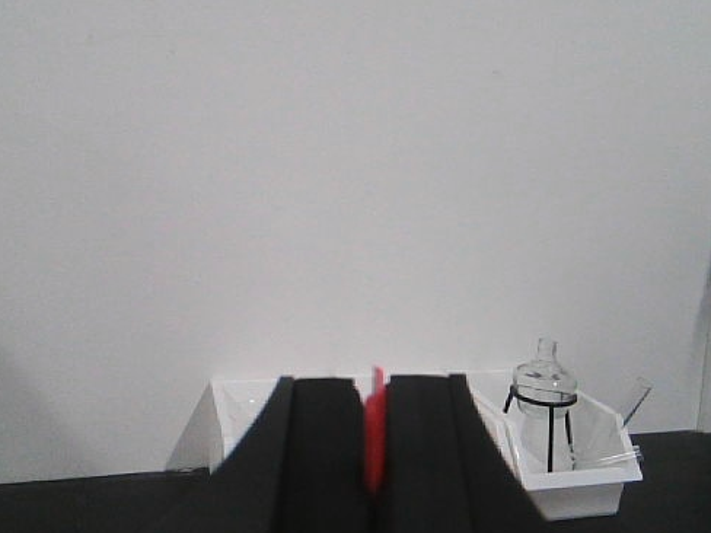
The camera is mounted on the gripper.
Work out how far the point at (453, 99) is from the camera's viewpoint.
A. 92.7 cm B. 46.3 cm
A. 92.7 cm

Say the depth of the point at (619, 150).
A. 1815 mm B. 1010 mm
B. 1010 mm

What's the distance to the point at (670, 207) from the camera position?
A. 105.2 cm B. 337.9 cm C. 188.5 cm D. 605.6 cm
A. 105.2 cm

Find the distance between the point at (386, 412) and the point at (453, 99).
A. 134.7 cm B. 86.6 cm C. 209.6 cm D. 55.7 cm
B. 86.6 cm

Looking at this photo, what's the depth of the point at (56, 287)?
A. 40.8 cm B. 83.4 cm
B. 83.4 cm

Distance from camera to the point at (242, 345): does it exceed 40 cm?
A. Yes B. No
A. Yes

